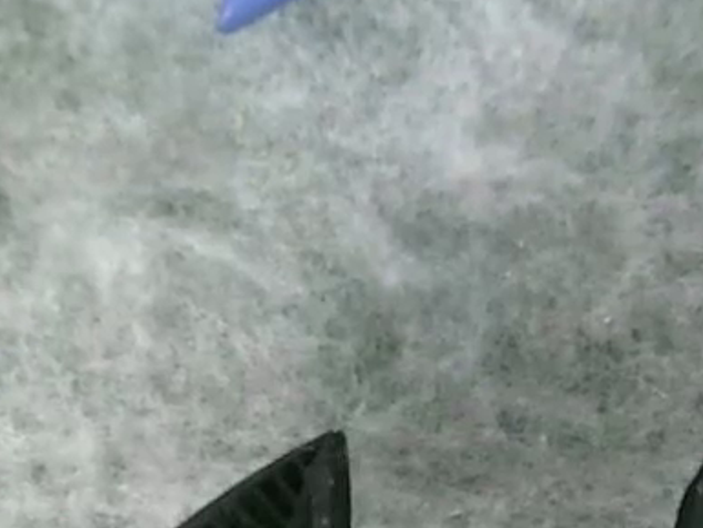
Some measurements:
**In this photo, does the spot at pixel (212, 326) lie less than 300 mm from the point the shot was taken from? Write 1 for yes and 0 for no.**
1

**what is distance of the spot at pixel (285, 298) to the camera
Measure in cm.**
12.4 cm

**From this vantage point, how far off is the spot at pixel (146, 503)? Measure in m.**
0.128 m

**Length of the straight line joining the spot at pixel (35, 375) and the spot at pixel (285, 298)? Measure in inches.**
1.5 in

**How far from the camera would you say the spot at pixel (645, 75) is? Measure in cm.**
11.9 cm

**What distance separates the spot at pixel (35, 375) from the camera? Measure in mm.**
126 mm

